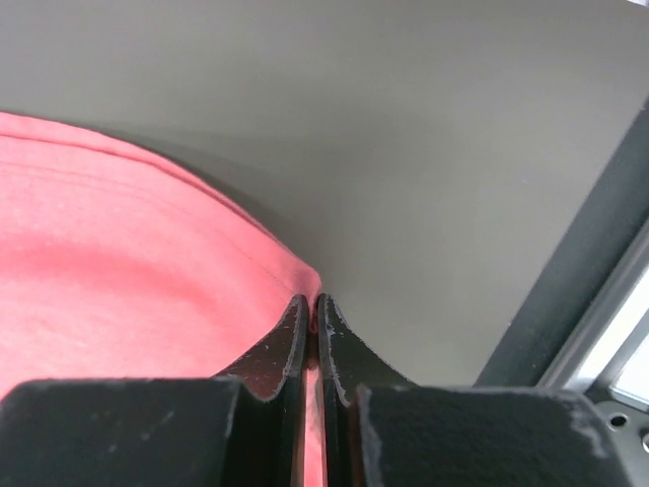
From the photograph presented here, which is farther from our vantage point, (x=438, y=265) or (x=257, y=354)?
(x=438, y=265)

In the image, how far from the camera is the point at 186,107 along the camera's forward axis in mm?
192

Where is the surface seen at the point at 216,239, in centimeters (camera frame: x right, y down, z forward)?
(-5.5, -0.4, 20.1)

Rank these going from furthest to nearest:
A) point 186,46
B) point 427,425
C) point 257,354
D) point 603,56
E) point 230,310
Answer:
point 230,310 → point 186,46 → point 603,56 → point 257,354 → point 427,425

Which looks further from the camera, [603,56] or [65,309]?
[65,309]

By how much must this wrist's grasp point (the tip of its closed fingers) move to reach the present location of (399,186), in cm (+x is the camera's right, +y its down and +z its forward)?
(3.9, -4.9, 3.7)

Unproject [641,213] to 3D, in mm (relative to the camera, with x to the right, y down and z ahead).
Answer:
(151, -16, 187)

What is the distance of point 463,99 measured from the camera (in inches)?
6.75

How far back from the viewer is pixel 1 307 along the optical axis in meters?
0.224

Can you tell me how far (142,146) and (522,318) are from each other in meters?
0.216

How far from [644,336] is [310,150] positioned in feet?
0.596

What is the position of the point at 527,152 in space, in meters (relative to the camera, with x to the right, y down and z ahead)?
(0.089, -0.041, 0.173)

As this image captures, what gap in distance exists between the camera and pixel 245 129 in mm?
190

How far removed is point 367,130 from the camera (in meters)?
0.181

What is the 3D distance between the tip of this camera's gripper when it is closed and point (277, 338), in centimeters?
5.1

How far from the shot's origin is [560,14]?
15.9cm

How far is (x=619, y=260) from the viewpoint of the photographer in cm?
19.5

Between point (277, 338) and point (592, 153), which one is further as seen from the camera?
point (592, 153)

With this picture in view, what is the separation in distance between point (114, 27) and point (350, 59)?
115 mm

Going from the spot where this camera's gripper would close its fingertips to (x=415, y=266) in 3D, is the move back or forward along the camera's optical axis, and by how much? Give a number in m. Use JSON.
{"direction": "forward", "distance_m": 0.047}

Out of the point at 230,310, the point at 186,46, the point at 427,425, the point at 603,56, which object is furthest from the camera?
the point at 230,310

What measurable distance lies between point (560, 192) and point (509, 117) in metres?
0.041

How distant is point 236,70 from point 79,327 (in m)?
0.167

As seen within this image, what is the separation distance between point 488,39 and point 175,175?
15.4cm

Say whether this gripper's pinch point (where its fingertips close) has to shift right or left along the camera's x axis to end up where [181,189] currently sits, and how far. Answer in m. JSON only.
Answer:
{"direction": "left", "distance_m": 0.067}

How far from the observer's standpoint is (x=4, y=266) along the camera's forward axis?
0.707 ft

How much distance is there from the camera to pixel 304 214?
19.7cm
